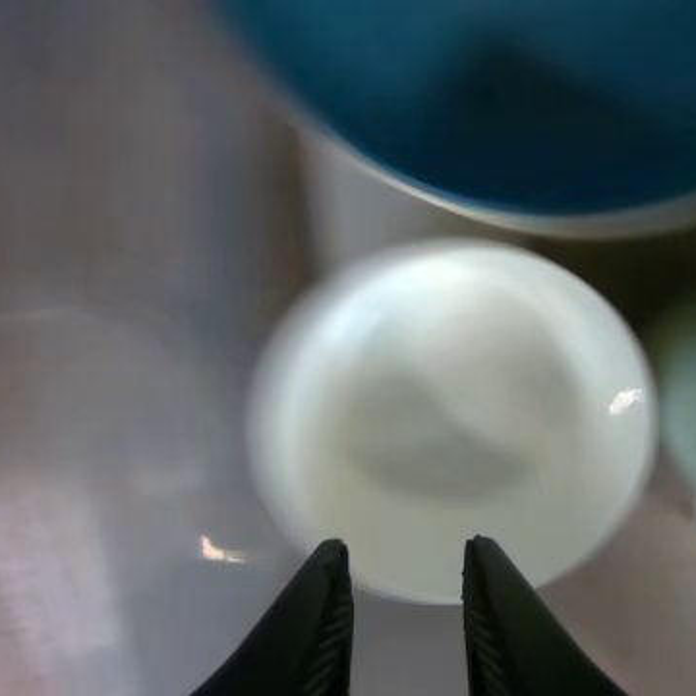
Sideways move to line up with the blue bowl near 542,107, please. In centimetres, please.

Looks like 4.1 cm to the right.

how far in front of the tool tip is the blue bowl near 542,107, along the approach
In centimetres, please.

Still 14.0 cm.

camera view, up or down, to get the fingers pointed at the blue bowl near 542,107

It has to go up to point at the blue bowl near 542,107.

